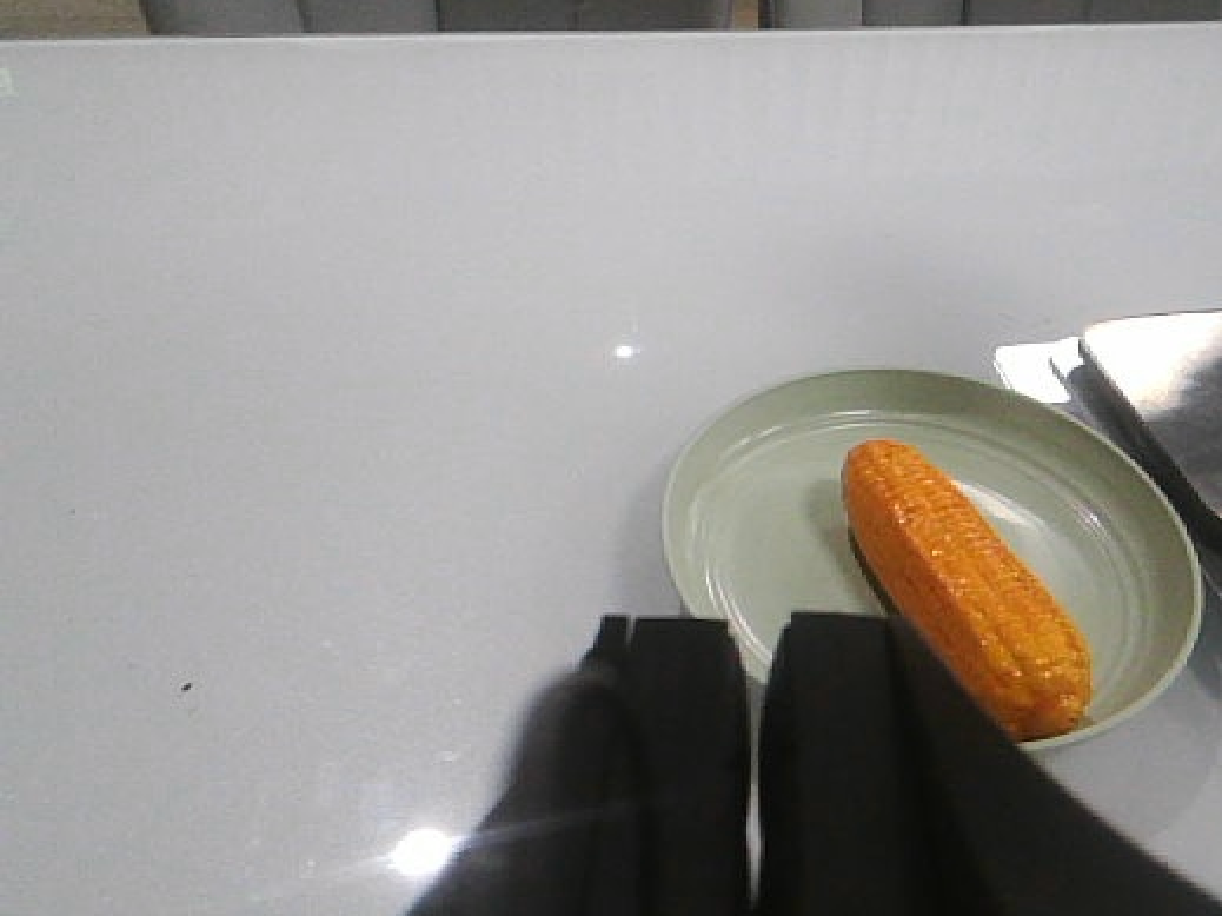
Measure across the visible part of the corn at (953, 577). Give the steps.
Real size ≈ 12.9 cm
Edge pixels: (847, 456), (1078, 721)
Size in the image = sqrt((1078 - 847)^2 + (721 - 456)^2) = 352 px
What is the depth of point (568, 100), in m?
0.75
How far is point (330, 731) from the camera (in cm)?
37.1
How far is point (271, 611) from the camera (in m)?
0.41
